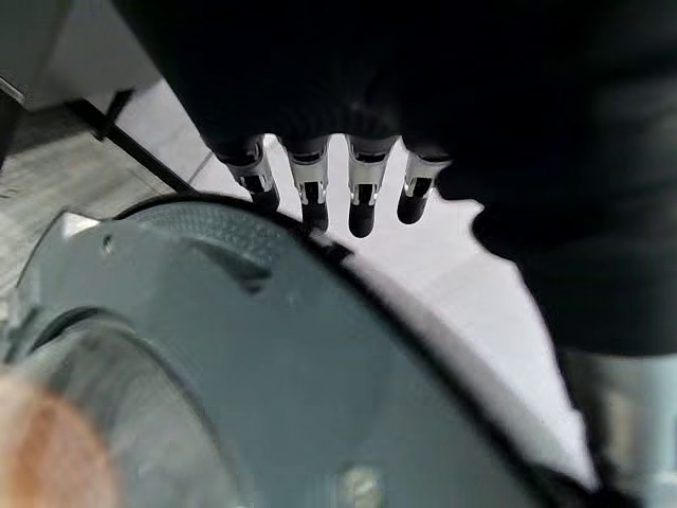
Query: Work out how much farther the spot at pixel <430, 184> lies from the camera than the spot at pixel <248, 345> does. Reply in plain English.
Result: In this image, the spot at pixel <430, 184> is behind the spot at pixel <248, 345> by roughly 4.2 cm.
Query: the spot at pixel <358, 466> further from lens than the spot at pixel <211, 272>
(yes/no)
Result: no
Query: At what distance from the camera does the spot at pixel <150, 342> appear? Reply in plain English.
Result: The distance from the camera to the spot at pixel <150, 342> is 14.2 cm.
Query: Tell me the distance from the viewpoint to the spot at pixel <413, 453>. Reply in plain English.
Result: From the viewpoint of this photo, the spot at pixel <413, 453> is 8.3 cm away.
